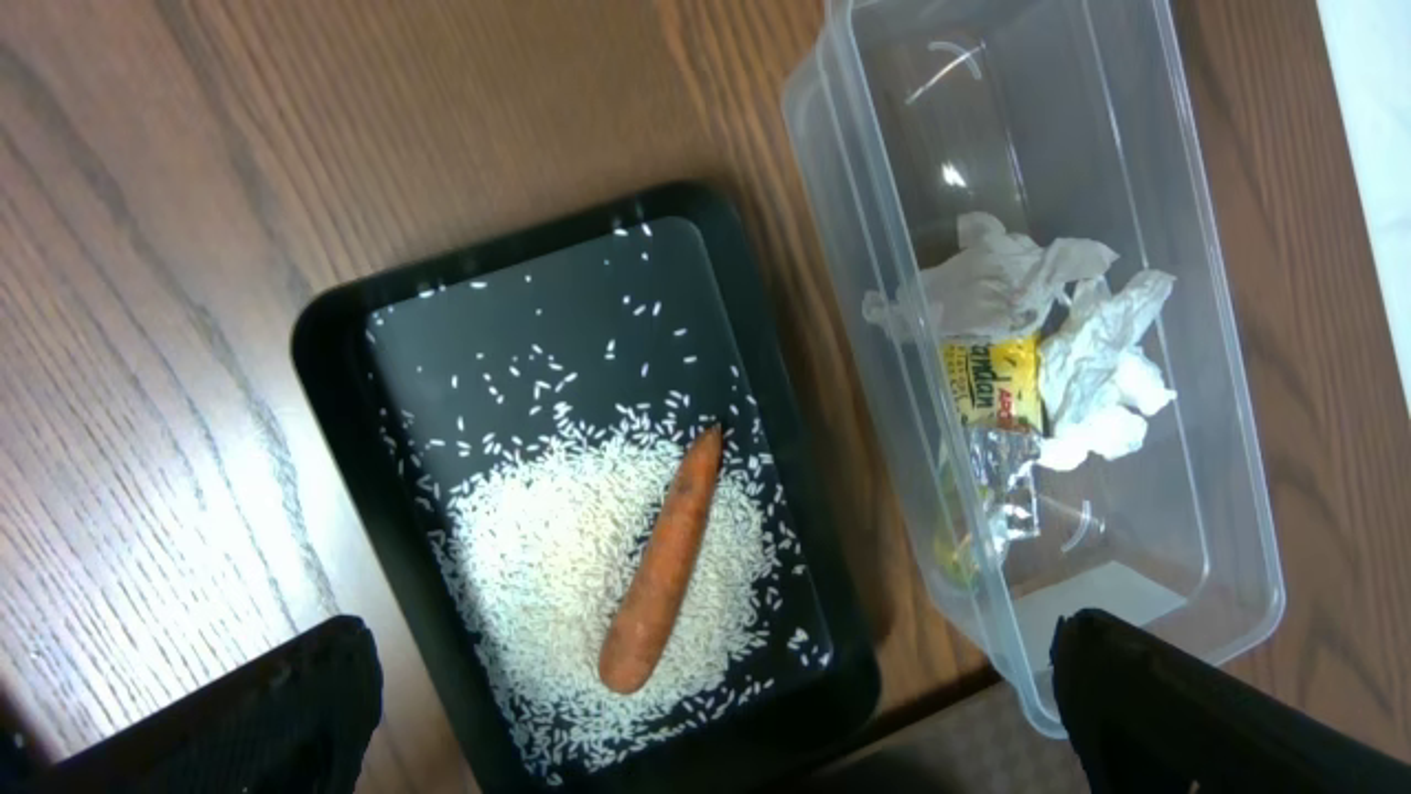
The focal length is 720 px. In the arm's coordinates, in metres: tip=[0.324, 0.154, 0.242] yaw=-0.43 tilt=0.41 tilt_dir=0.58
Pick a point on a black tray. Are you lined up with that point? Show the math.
Black tray: pixel (334, 376)
Going straight down, the gripper lands at: (587, 410)
Offset right in the image ~ -0.108 m
Offset up in the image ~ 0.018 m
Image right, in the arm's axes = (cos(yaw), sin(yaw)) = (cos(-0.43), sin(-0.43)) = (0.909, -0.417)
Image up, in the arm's axes = (-sin(yaw), cos(yaw)) = (0.417, 0.909)
Move = offset right * image right + offset up * image up = -0.108 * (0.909, -0.417) + 0.018 * (0.417, 0.909) = (-0.091, 0.061) m
New position = tip + move = (0.324, 0.154) + (-0.091, 0.061) = (0.233, 0.215) m
Length of the move = sqrt((-0.091)**2 + 0.061**2) = 0.110 m
Lined up (within 0.02 m)? 0.110 >= 0.02, so no
